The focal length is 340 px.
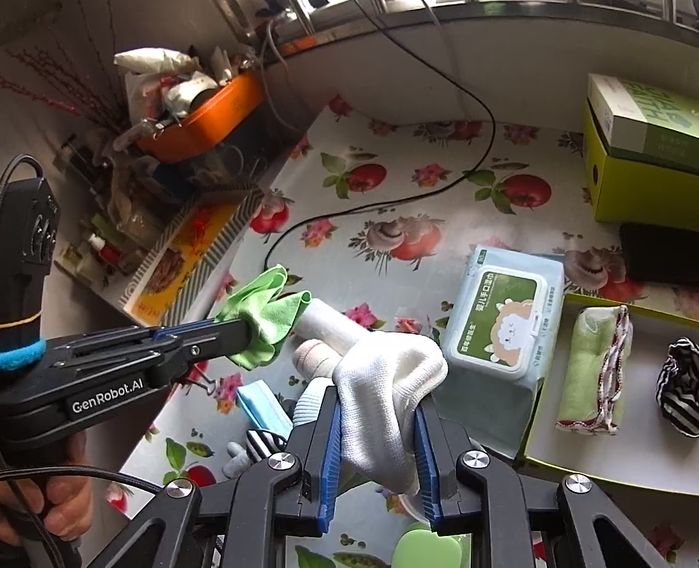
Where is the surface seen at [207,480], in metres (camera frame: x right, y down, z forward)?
(-0.177, 0.231, 0.334)

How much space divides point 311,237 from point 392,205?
125 millimetres

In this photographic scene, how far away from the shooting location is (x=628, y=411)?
0.203m

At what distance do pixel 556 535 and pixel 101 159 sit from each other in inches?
44.15

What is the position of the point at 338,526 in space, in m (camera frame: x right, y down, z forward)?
(-0.014, 0.222, 0.255)

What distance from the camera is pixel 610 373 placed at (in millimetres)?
193

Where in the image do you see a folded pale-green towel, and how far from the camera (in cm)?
(589,369), 21.4 cm

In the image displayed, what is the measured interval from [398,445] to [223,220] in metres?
0.620

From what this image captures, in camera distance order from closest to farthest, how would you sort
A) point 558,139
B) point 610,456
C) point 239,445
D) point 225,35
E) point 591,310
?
point 610,456
point 591,310
point 239,445
point 558,139
point 225,35

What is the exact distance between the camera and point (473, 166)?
449 millimetres

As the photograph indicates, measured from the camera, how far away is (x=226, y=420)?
372mm

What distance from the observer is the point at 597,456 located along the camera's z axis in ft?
0.646

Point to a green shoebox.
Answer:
(677,176)

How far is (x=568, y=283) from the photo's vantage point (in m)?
0.298

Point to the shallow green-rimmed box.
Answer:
(650,462)

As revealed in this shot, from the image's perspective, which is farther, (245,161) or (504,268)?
(245,161)

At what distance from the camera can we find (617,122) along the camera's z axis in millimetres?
216

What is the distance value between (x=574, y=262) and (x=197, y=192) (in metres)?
0.755

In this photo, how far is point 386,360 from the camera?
109 mm

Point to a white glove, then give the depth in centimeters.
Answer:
[391, 380], 10.6 centimeters

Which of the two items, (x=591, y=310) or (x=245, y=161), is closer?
(x=591, y=310)
